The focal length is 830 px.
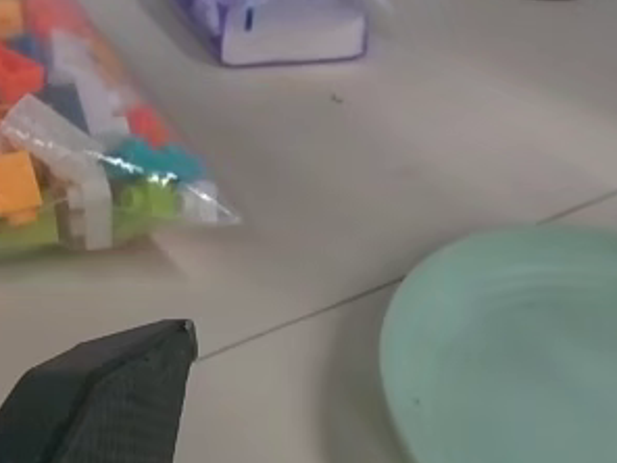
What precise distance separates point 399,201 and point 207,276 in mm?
110

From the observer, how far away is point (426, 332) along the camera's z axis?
0.306 meters

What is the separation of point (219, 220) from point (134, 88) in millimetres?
71

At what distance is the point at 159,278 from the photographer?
0.325 metres

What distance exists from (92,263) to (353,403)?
0.117 meters

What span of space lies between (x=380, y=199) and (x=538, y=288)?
0.297 feet

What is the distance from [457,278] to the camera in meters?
0.325

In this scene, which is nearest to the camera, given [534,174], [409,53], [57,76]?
[57,76]

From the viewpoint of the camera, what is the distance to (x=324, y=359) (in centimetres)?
29.9

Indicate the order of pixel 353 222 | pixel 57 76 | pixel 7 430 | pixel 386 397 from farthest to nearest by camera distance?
pixel 353 222
pixel 57 76
pixel 386 397
pixel 7 430

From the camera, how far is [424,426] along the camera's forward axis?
0.897 feet

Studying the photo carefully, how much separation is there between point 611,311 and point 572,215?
8.2 centimetres

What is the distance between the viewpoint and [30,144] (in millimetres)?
290

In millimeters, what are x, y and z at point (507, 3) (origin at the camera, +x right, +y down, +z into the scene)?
(156, -179, 644)

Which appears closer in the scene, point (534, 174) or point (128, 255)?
point (128, 255)

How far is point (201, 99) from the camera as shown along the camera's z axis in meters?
0.449

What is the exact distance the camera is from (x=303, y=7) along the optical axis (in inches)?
18.62

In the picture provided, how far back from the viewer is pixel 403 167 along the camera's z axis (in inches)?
16.62

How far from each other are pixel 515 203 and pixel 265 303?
156 millimetres

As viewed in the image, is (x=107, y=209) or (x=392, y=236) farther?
(x=392, y=236)

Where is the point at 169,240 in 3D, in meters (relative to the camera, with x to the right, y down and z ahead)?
(-0.056, 0.004, 0.345)

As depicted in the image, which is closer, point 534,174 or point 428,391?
point 428,391

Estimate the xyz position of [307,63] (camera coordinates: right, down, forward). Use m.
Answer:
(0.001, -0.099, 0.502)
